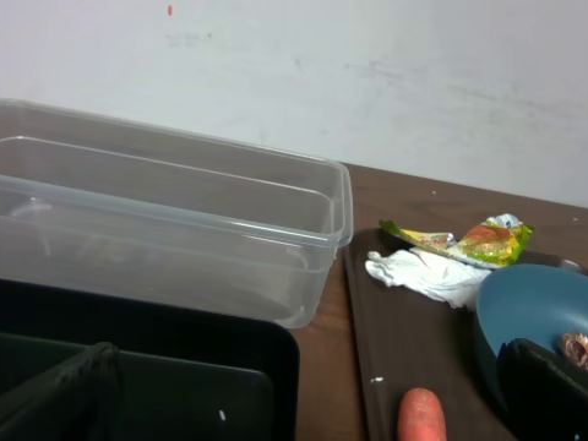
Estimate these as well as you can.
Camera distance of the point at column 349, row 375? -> 28.8 centimetres
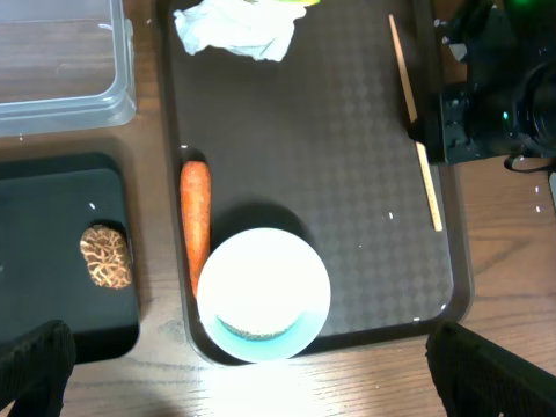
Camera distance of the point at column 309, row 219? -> 39.5 centimetres
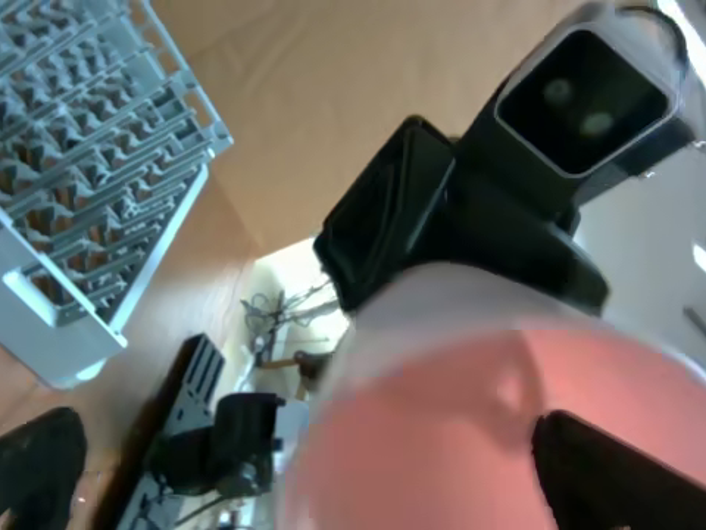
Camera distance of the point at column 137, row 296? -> 55.0 centimetres
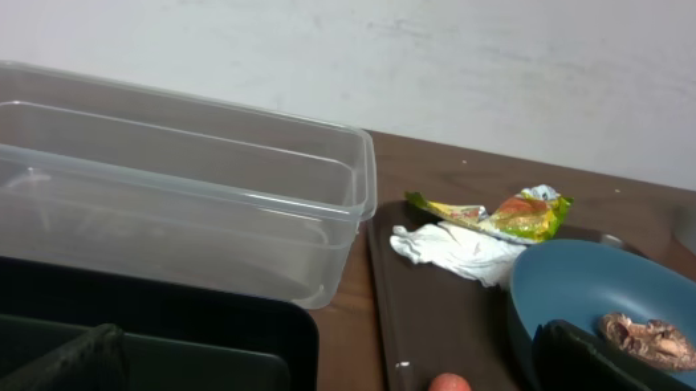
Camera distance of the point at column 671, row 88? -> 59.6 centimetres
